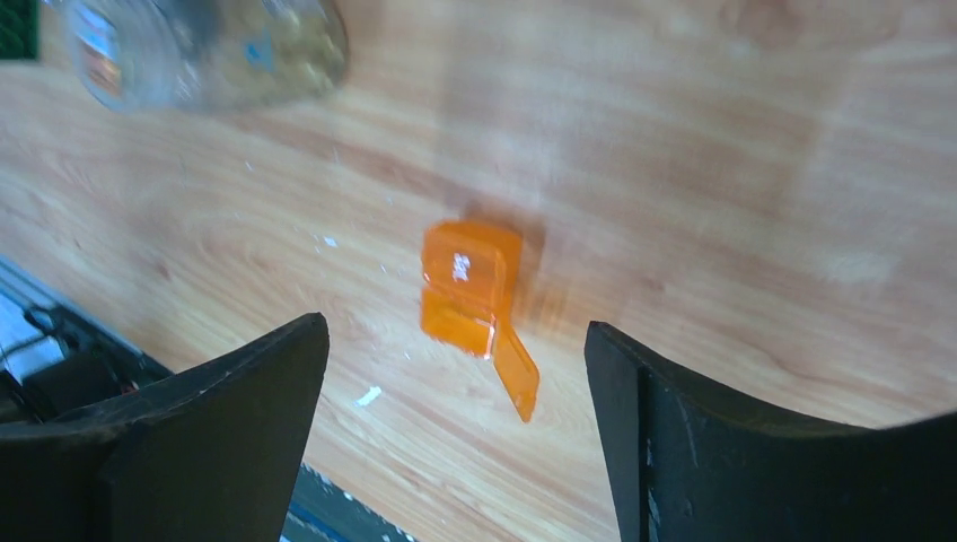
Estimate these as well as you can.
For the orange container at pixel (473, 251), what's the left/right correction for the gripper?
0.6cm to the right
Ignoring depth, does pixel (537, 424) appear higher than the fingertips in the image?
no
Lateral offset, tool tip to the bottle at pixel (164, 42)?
9.6cm to the left
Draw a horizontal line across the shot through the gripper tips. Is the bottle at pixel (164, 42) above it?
yes
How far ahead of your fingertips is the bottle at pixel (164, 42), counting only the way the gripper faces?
7.6cm
